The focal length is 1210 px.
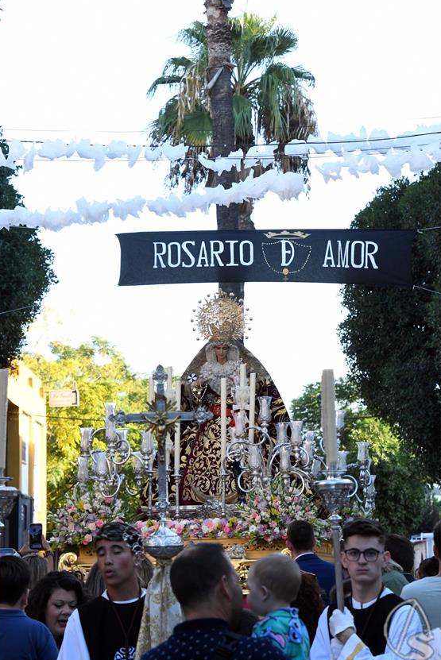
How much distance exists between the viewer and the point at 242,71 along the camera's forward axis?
2432cm

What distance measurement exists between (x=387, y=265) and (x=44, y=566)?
17.6 feet

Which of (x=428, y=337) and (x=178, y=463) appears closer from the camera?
(x=178, y=463)

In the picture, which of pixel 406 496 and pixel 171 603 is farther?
pixel 406 496

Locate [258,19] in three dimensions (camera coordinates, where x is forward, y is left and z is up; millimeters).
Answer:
(24635, -776, 6320)

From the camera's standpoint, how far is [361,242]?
458 inches

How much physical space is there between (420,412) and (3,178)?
8308 mm

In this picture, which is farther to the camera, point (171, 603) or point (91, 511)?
point (91, 511)

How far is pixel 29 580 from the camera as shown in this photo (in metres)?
5.69

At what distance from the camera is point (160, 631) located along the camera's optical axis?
14.9 feet

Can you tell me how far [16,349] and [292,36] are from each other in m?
8.74

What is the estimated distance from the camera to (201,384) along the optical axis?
13.1 metres

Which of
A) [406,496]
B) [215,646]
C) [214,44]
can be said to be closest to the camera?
[215,646]

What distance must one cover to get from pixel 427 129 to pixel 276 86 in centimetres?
1383

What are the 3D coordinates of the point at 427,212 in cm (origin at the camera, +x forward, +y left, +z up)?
(2107, -361, 204)

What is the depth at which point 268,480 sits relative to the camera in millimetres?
10838

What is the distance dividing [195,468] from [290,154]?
4.00m

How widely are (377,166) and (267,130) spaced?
45.4ft

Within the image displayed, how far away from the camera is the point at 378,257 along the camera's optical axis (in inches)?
464

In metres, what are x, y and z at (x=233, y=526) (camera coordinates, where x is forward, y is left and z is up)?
(10.78, -0.11, -1.75)

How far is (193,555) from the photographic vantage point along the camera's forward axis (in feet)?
12.1

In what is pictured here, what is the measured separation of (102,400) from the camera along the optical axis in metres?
41.9

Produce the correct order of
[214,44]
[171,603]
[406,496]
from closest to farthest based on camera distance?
[171,603], [214,44], [406,496]
